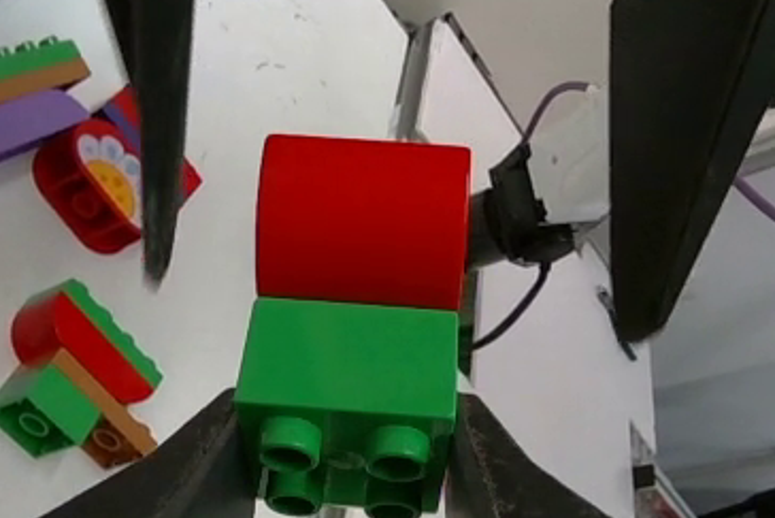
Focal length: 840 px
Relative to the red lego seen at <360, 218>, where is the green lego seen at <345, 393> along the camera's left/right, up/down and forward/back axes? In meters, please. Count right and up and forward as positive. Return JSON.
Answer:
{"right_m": -0.002, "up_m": -0.025, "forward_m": -0.006}
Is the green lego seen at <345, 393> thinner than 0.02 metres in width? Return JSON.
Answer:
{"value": false}
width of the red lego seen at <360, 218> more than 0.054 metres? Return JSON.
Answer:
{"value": false}
